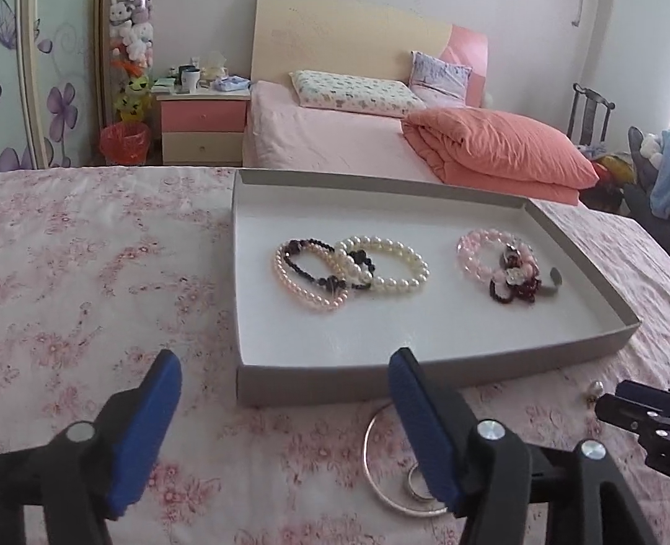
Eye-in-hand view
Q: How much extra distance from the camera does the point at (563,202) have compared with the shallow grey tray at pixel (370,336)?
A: 1.06 m
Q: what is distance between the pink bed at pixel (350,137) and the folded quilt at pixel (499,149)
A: 0.58 m
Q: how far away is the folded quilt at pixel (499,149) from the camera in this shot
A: 1.15 m
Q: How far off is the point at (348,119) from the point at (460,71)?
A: 0.99 m
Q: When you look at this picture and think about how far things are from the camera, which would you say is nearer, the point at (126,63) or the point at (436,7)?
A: the point at (126,63)
